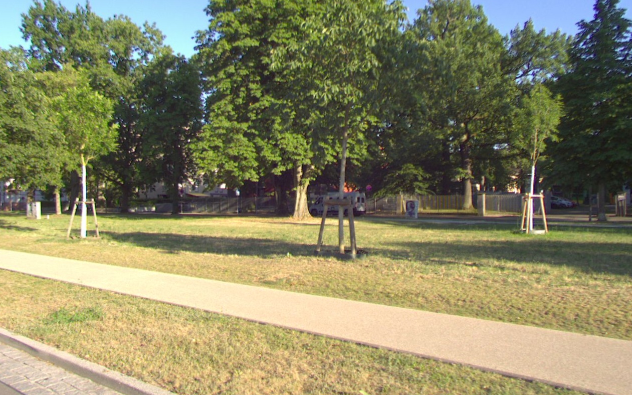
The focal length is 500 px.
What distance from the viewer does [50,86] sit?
136 feet

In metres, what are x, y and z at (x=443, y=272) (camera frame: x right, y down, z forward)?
(2.06, 1.18, 8.22)

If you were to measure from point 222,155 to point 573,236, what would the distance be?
56.7ft

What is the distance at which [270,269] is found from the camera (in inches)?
356

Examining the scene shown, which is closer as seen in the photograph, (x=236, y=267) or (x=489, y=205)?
(x=236, y=267)

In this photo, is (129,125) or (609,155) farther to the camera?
(129,125)

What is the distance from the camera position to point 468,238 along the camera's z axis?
1661 centimetres

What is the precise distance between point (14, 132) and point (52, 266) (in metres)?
15.7

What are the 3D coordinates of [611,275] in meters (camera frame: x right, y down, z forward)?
(4.61, 1.19, 8.05)

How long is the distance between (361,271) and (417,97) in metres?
3.72

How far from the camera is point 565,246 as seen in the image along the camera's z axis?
542 inches

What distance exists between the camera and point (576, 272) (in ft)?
27.0

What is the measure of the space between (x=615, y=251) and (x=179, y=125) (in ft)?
145

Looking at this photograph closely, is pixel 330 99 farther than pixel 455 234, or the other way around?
pixel 455 234

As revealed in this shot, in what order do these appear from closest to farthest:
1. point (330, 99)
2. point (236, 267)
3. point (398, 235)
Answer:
1. point (236, 267)
2. point (330, 99)
3. point (398, 235)

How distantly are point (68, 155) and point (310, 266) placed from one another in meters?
36.5

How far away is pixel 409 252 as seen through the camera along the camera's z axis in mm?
11784

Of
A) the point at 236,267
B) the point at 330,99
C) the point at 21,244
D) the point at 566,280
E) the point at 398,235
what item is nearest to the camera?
the point at 566,280

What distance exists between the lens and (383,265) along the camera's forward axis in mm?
8949

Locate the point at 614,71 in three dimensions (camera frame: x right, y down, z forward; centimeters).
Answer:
(1455, -599, 2516)

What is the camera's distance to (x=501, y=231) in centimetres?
1986

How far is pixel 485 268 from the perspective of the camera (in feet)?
28.9

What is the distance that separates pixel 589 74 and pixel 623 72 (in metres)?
1.73
